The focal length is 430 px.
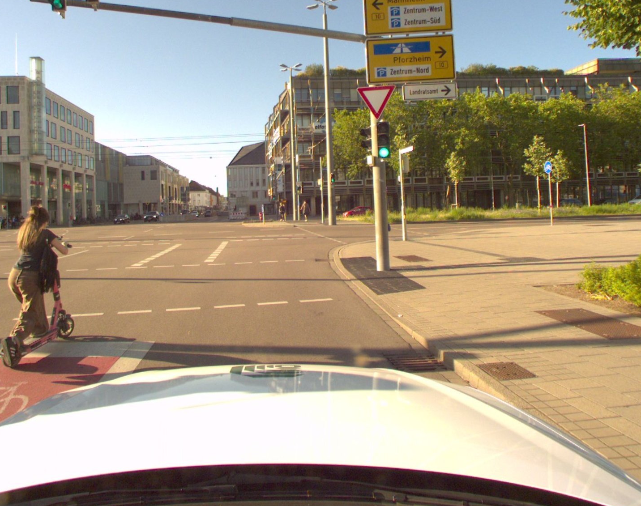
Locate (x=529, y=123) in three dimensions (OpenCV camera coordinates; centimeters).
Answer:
(2598, -1625, 5729)

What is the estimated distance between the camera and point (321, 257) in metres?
12.6

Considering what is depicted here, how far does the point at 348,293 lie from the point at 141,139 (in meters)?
27.6

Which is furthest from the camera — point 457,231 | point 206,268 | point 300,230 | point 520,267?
point 300,230

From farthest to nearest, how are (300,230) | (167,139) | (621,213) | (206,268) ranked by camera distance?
(621,213) → (167,139) → (300,230) → (206,268)

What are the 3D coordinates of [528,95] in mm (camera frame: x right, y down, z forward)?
(28175, -21512, 61978)

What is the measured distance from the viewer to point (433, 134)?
62734mm

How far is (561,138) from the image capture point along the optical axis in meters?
57.5

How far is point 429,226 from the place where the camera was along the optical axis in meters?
25.8

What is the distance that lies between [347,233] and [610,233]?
32.9ft

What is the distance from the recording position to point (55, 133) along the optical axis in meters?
62.6

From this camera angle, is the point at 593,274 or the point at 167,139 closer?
the point at 593,274

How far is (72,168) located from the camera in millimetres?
68979

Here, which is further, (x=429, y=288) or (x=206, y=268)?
(x=206, y=268)

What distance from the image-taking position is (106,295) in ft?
23.7

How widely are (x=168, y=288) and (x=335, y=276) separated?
3.50 m

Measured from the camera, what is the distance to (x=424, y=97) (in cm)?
955

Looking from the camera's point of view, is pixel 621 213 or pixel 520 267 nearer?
pixel 520 267

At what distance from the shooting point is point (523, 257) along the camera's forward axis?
11.5m

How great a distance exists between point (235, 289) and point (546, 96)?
7802 centimetres

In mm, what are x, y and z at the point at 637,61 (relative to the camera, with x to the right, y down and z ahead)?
(4373, -2660, 6458)

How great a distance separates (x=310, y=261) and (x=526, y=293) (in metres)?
5.70

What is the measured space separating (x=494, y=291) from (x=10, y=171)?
224 feet
